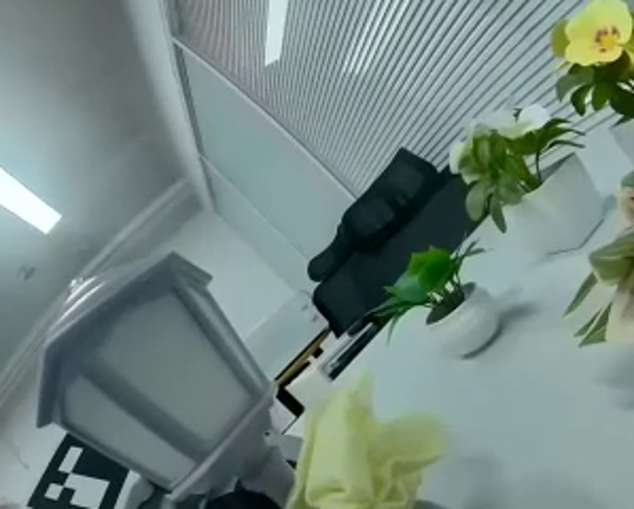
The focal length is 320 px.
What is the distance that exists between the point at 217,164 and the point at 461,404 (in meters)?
2.673

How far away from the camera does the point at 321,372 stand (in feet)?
3.367

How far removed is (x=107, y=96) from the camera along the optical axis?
2.287 m

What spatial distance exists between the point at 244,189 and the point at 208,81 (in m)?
0.892

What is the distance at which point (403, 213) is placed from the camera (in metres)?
0.990

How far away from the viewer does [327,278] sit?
66.22 inches

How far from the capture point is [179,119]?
238.7cm

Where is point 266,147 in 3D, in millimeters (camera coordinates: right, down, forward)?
(-273, -581, 1777)

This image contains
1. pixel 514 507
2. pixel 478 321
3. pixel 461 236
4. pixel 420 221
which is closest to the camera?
pixel 514 507

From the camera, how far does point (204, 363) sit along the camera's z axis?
0.304 ft

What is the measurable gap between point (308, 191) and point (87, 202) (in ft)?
7.658

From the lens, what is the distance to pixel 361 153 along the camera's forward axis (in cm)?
123.9

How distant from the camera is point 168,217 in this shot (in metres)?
3.595

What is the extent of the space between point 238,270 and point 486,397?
3.481 metres

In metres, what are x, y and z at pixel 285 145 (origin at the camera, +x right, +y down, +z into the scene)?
(-0.156, -0.536, 1.614)

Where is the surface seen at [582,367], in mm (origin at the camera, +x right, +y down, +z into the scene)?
(141, 51, 129)

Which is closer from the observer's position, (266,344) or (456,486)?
(456,486)

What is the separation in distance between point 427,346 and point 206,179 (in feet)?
9.935

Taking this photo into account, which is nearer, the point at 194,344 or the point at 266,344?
the point at 194,344

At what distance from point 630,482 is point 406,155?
3.078 ft

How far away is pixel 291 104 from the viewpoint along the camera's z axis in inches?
53.53

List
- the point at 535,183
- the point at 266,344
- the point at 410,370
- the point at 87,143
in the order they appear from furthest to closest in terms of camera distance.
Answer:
the point at 87,143, the point at 266,344, the point at 410,370, the point at 535,183

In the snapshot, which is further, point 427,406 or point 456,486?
point 427,406
